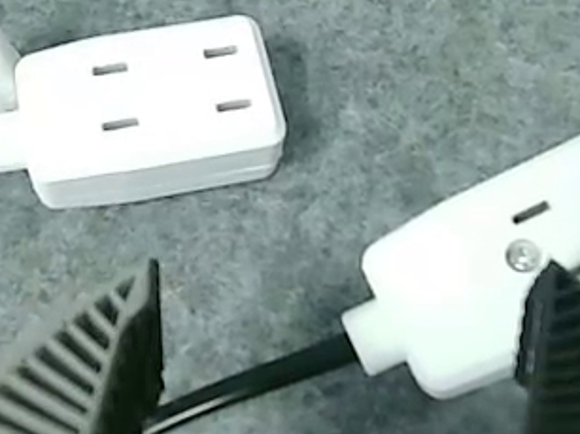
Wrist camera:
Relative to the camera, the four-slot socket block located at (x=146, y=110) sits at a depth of 165 mm.
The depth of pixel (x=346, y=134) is 184 mm.
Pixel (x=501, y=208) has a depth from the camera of 151 mm.
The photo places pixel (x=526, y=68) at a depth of 182 mm.
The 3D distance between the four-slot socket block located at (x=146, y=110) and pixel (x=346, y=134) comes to 45 mm.
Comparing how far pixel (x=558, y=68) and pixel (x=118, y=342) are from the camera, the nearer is pixel (x=118, y=342).
